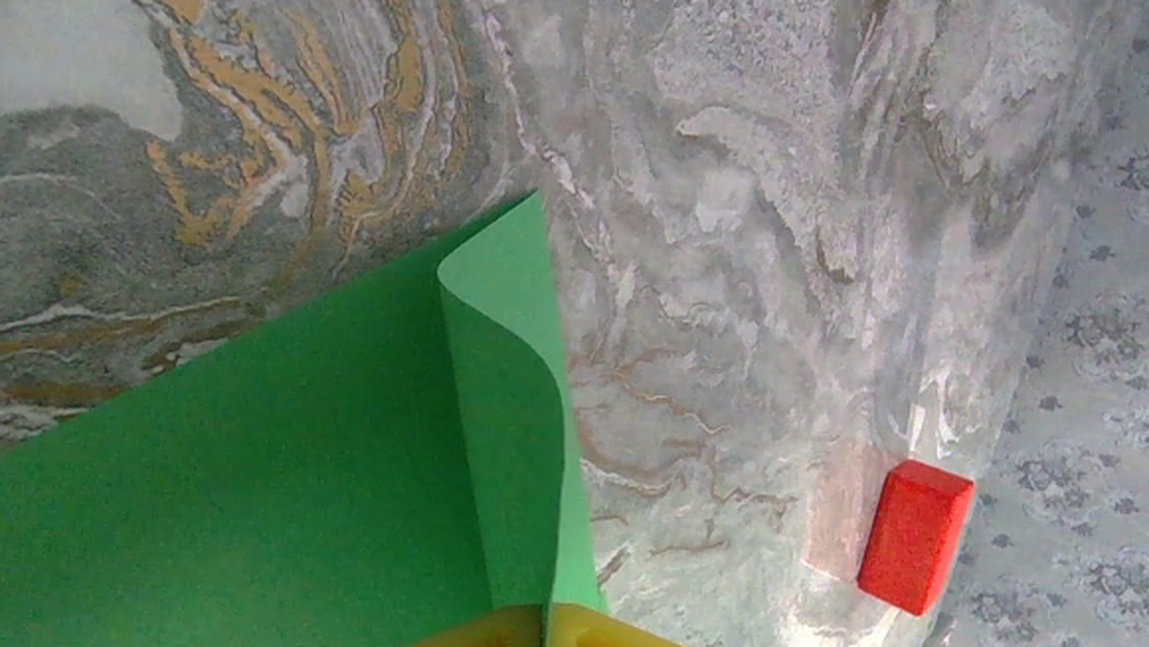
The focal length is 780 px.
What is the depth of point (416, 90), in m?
0.107
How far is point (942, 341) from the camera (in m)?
0.348
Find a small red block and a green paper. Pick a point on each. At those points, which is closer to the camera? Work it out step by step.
Small red block: pixel (922, 513), depth ≈ 33.7 cm
Green paper: pixel (254, 525), depth ≈ 10.4 cm
Depths: 10.4 < 33.7
Answer: green paper
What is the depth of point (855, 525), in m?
0.331
